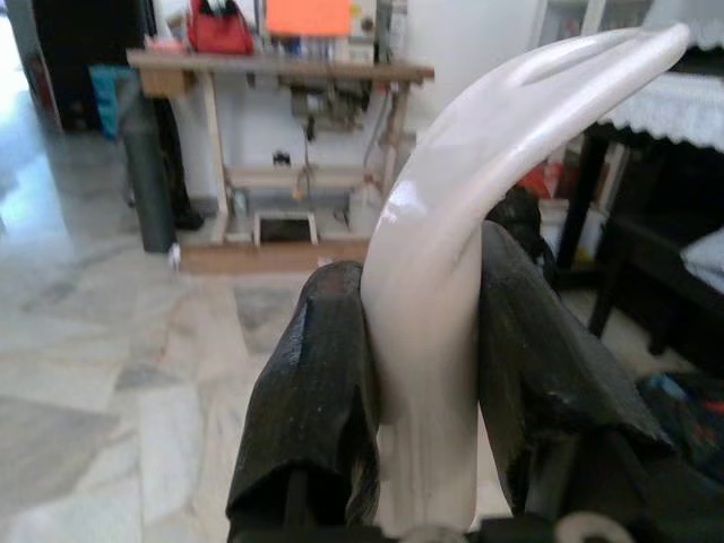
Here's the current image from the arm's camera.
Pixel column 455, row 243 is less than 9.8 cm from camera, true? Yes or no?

Yes.

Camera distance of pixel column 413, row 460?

~8.3 cm.

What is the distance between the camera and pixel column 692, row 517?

~6.0 cm.

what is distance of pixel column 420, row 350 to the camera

~7.1 cm.

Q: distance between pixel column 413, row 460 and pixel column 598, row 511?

~3.1 cm.

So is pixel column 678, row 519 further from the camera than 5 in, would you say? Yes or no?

No.

